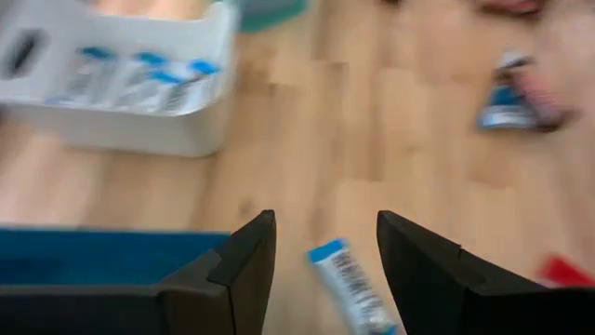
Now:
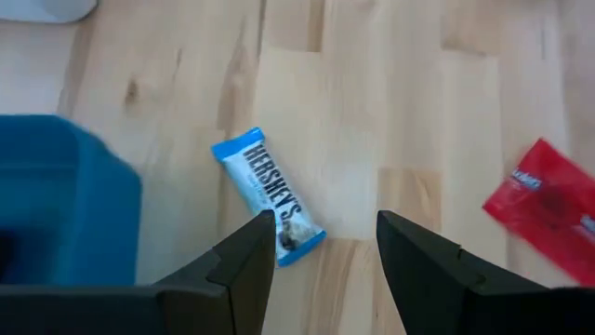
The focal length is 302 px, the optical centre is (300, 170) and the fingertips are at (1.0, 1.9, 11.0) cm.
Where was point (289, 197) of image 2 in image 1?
[368, 295]
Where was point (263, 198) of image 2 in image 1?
[349, 295]
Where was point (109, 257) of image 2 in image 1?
out of view
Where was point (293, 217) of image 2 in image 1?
[373, 311]
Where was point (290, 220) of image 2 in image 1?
[371, 314]
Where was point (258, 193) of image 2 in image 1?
[345, 291]
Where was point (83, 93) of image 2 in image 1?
[208, 211]
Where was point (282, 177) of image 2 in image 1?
[361, 278]
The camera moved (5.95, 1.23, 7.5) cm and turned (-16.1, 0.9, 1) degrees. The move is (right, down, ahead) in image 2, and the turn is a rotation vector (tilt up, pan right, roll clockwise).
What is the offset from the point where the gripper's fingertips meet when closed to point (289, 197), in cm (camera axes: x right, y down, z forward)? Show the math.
Same point in image 1: (368, 295)
Lens distortion: small
Without the rotation = (368, 295) rotated by (16.1, -0.9, -1) degrees = (360, 203)
Parallax in x = 360 - 289 = 71 px
Pixels from centre = 360 - 300 = 60 px
Depth = (focal length * move right - pixels from centre * move ahead) / parallax = (302 * 5.95 - 60 * 7.5) / 71 = (1796.9 - 450) / 71 = 1346.9 / 71 = 19.0 cm
Right of the camera = (x - centre x) * depth / focal length = (289 - 300) * 19.0 / 302 = -0.7 cm
Down from the camera = (y - centre y) * depth / focal length = (197 - 170) * 19.0 / 302 = 1.7 cm
Offset = (right, down, depth) - fingertips = (-0.7, 1.7, 19.0) - (1.0, 1.9, 11.0) = (-1.7, -0.2, 8.0) cm
Between the fingers? no
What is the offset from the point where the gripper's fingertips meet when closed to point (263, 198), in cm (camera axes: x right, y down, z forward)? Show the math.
Same point in image 1: (349, 295)
Lens distortion: small
Without the rotation = (349, 295) rotated by (16.1, -0.9, -1) degrees = (342, 203)
Parallax in x = 342 - 263 = 79 px
Pixels from centre = 342 - 300 = 42 px
Depth = (focal length * move right - pixels from centre * move ahead) / parallax = (302 * 5.95 - 42 * 7.5) / 79 = (1796.9 - 315) / 79 = 1481.9 / 79 = 18.8 cm
Right of the camera = (x - centre x) * depth / focal length = (263 - 300) * 18.8 / 302 = -2.3 cm
Down from the camera = (y - centre y) * depth / focal length = (198 - 170) * 18.8 / 302 = 1.7 cm
Offset = (right, down, depth) - fingertips = (-2.3, 1.7, 18.8) - (1.0, 1.9, 11.0) = (-3.3, -0.2, 7.8) cm
Between the fingers? no
